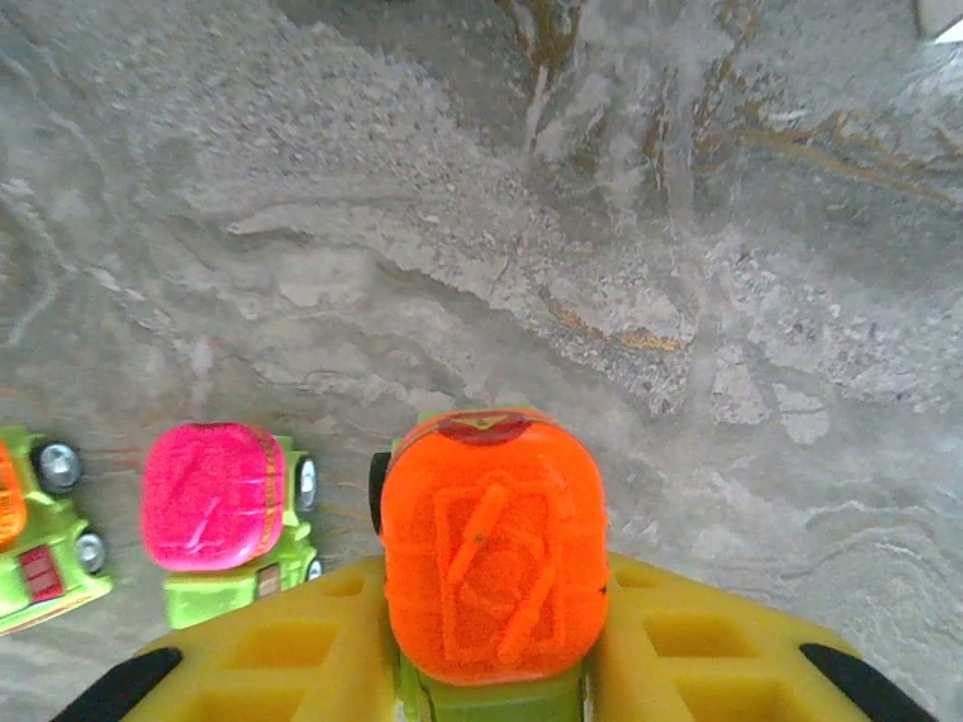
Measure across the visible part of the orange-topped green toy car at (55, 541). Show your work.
Actual size: about 4.1 cm
Opposite edges: (55, 441), (55, 615)
Apparent size = 615 - 441 = 174 px
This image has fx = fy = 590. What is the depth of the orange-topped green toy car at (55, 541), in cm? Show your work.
Distance = focal length * actual size / apparent size = 590 * 4.1 / 174 = 13.9 cm
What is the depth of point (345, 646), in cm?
6.5
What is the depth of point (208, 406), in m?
0.148
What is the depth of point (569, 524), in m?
0.062
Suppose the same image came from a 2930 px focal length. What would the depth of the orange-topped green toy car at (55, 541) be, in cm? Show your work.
Distance = focal length * actual size / apparent size = 2930 * 4.1 / 174 = 69.0 cm
